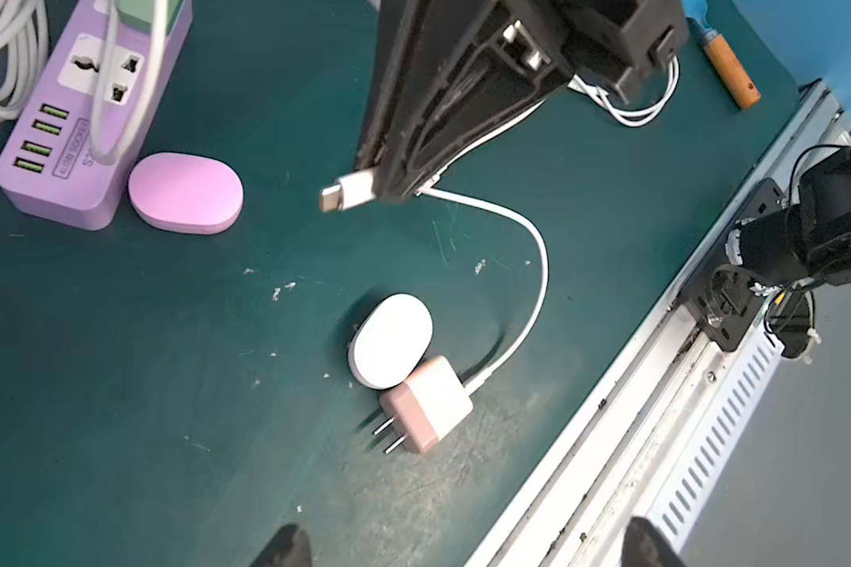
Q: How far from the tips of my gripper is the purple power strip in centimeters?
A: 28.3
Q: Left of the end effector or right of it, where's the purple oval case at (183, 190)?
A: left
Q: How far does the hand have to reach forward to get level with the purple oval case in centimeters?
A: 21.6
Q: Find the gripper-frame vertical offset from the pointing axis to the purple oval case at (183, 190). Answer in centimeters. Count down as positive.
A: 2.9
